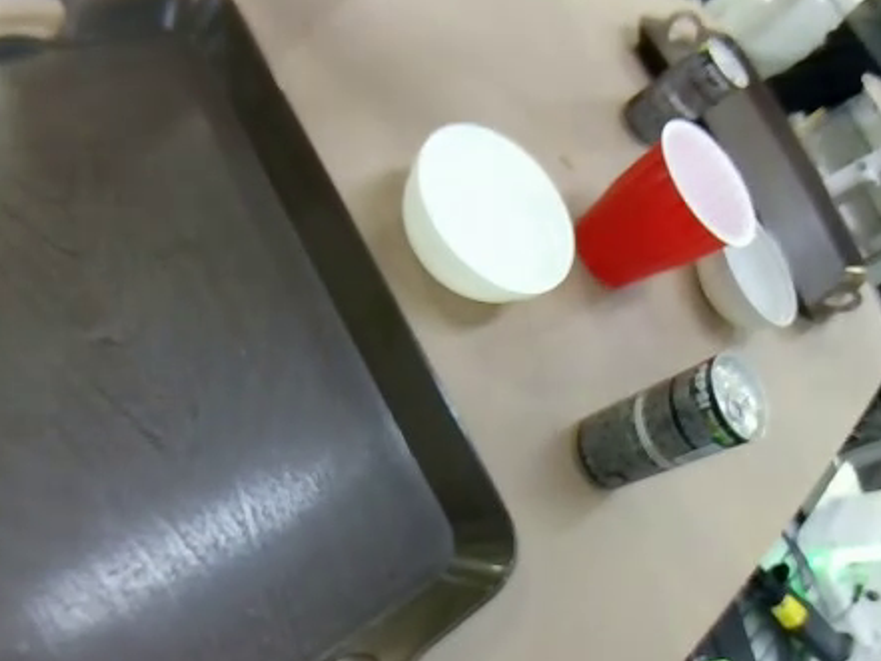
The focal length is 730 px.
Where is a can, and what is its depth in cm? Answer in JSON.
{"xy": [708, 410], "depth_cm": 36.8}
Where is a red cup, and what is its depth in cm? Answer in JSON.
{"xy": [676, 208], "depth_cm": 43.7}
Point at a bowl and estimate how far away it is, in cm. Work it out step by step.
Pixel: (486, 214)
Edges: (417, 152), (552, 286)
Apparent size = sqrt((552 - 417)^2 + (286 - 152)^2) = 190 px
Actual size ≈ 10.8 cm
Depth = focal length * actual size / apparent size = 730 * 10.8 / 190 = 41.5 cm
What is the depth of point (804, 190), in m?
0.880
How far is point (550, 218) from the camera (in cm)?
43.1
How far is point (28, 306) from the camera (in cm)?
27.5
